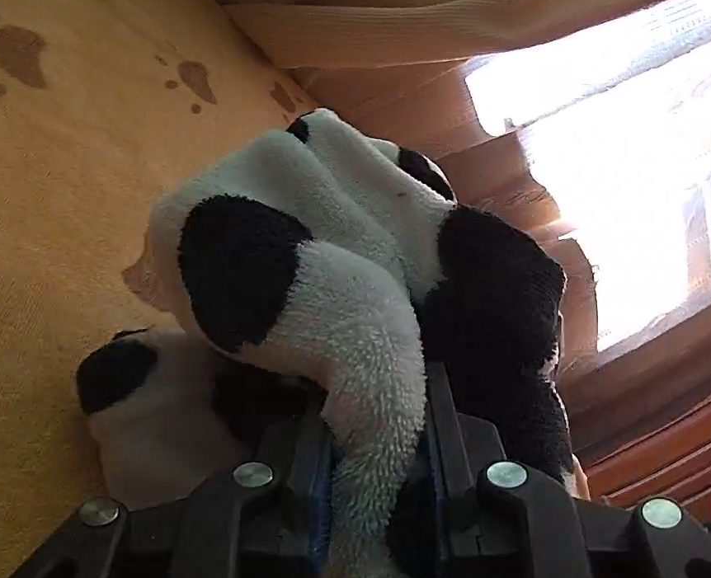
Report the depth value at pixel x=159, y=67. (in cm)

30.1 cm or so.

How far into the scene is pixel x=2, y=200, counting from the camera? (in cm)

Somewhere near 16.0 cm.

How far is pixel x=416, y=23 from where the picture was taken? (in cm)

Somewhere near 39.1 cm.

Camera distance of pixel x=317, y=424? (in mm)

Close to 94 mm.

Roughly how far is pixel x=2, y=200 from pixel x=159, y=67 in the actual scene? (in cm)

Looks like 18.2 cm.

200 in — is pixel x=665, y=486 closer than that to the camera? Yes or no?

Yes.

